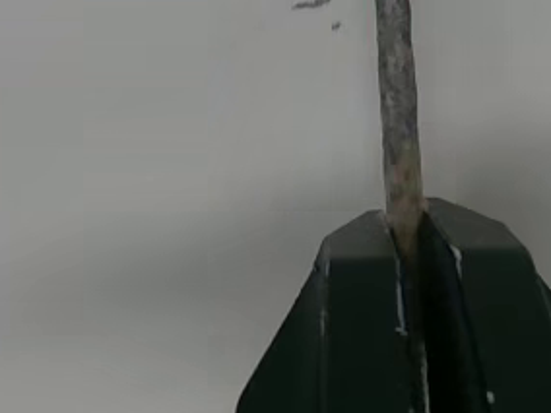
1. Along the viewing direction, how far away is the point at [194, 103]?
11.8cm
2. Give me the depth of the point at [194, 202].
11.7cm
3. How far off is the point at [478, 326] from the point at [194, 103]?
6.4cm
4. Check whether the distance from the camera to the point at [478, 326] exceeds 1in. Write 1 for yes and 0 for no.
1
